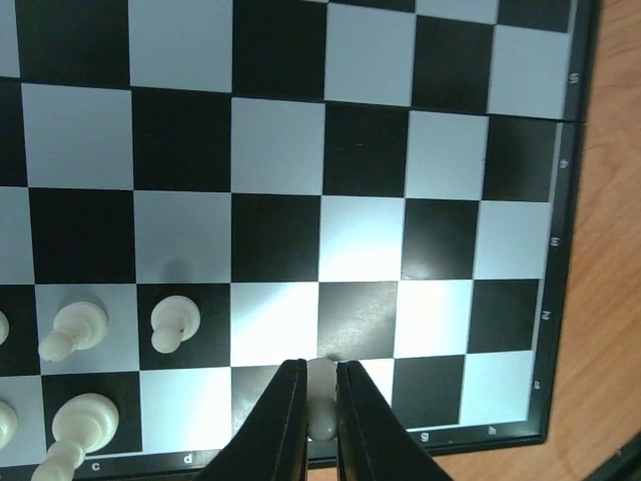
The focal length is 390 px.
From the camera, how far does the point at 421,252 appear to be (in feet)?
0.490

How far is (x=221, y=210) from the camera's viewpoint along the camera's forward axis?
13.3 cm

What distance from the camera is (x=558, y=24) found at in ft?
0.480

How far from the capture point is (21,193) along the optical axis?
12.1 cm

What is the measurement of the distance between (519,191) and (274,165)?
0.097 m

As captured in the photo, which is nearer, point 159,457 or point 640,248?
point 159,457

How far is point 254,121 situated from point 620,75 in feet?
0.540

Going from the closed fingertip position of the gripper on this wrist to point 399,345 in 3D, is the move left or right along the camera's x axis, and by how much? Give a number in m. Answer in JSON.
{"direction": "right", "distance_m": 0.031}

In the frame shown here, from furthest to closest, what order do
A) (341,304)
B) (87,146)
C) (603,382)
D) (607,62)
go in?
1. (603,382)
2. (607,62)
3. (341,304)
4. (87,146)

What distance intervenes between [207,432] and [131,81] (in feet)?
0.408

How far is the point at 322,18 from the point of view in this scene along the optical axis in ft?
0.426

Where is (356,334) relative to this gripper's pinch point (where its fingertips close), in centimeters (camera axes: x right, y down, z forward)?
(1.3, 0.0, 5.5)

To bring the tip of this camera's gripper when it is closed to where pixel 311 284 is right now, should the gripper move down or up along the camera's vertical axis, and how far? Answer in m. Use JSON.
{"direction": "up", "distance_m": 0.019}

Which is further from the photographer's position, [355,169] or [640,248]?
[640,248]

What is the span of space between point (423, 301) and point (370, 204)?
0.044 meters

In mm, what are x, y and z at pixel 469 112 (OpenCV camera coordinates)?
(56, -48, 145)

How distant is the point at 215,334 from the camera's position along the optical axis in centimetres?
13.9

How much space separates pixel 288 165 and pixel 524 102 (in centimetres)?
9.4

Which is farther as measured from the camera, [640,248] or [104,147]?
[640,248]

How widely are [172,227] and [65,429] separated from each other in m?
0.072

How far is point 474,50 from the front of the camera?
0.142 metres

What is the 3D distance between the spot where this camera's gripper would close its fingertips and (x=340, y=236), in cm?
6.0

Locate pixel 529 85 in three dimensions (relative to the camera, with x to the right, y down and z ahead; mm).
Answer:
(81, -59, 148)

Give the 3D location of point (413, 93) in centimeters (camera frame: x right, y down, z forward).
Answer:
(3.4, -5.3, 14.0)

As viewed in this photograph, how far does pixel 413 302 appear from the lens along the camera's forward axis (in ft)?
0.499

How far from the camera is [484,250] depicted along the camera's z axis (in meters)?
0.155

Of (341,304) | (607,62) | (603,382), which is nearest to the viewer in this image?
(341,304)
